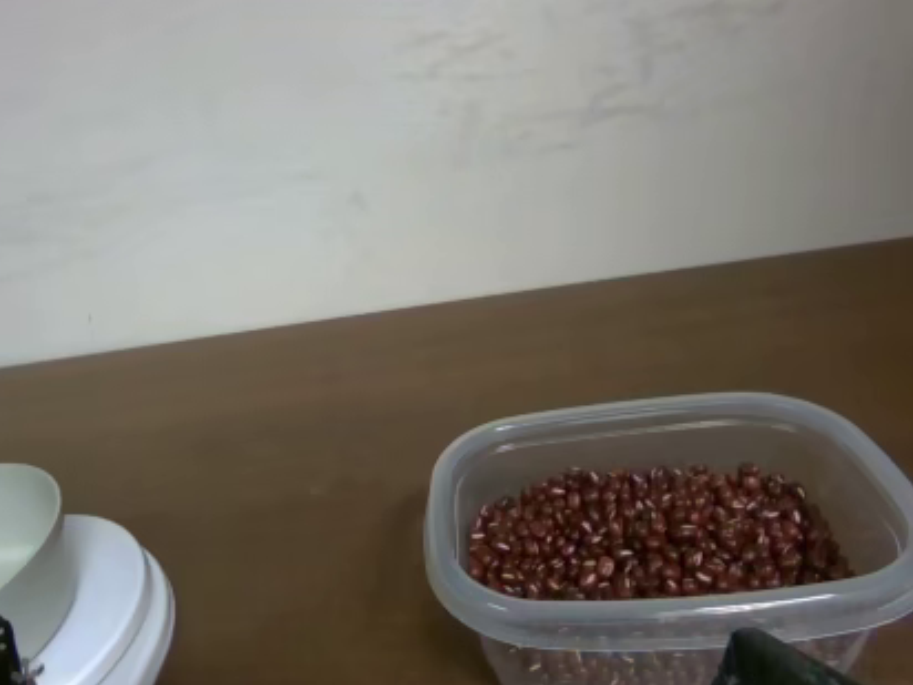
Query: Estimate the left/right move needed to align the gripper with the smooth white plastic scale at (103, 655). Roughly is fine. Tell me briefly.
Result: Should be 4 inches left.
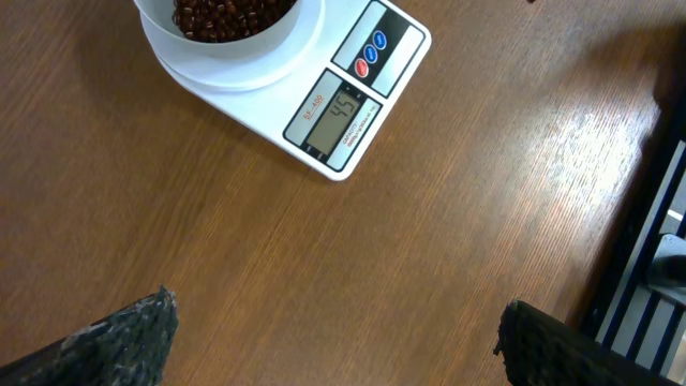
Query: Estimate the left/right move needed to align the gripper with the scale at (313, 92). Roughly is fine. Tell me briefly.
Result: Should be 1 inch left.
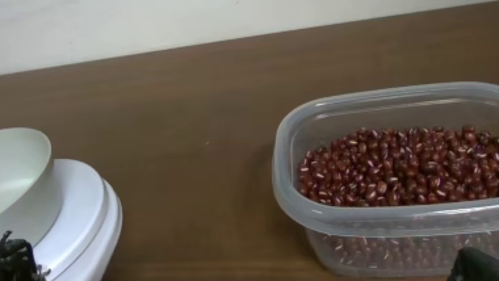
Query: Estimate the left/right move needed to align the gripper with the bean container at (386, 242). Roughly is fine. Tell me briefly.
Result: Should be 3 inches right.
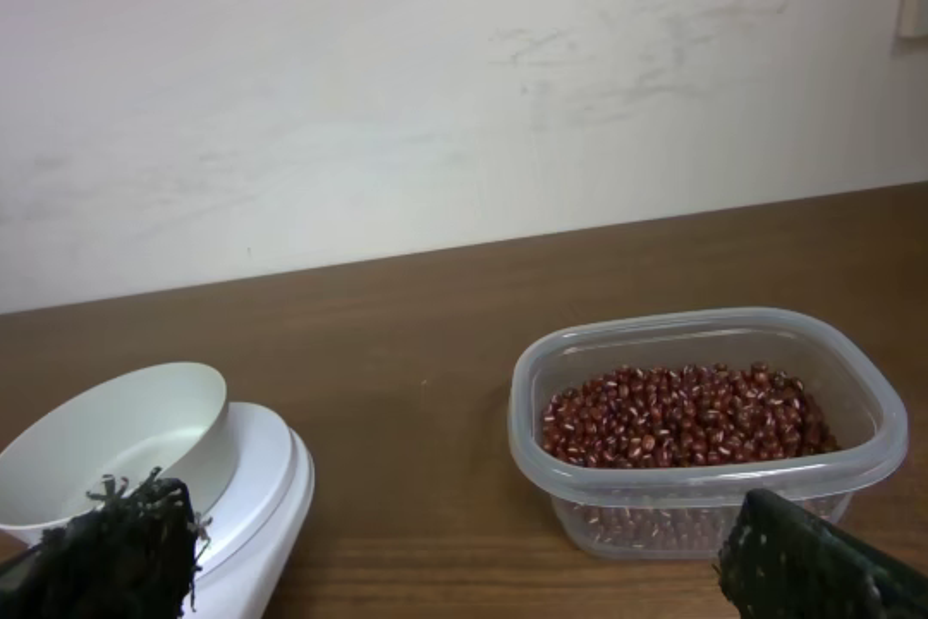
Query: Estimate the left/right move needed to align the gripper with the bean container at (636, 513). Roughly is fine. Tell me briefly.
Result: Should be 3 inches right.
